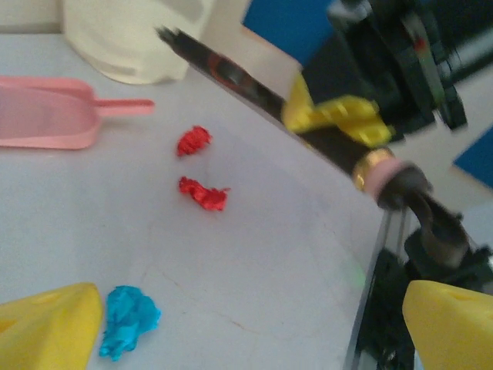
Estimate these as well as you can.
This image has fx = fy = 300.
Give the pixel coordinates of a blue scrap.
[127, 323]
